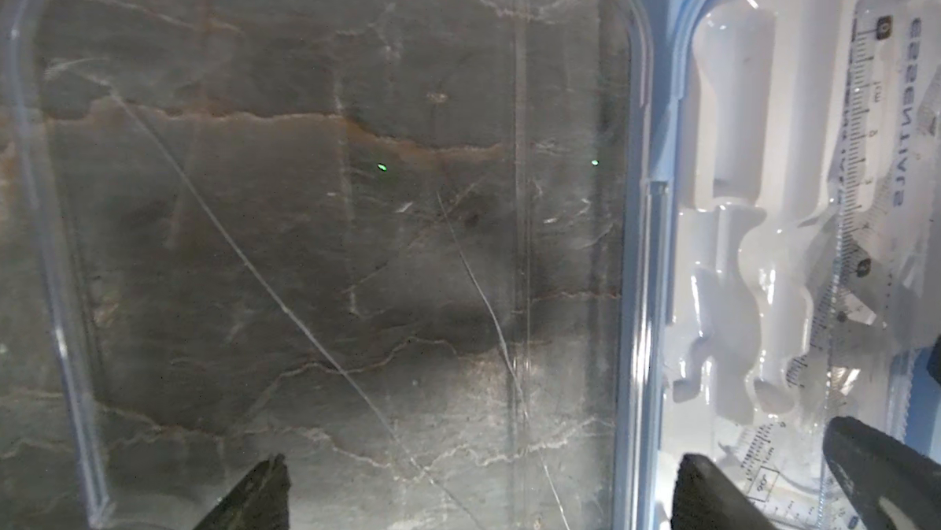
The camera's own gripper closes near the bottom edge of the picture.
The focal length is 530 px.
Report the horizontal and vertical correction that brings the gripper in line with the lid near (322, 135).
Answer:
1.1 in to the left, then 2.1 in up
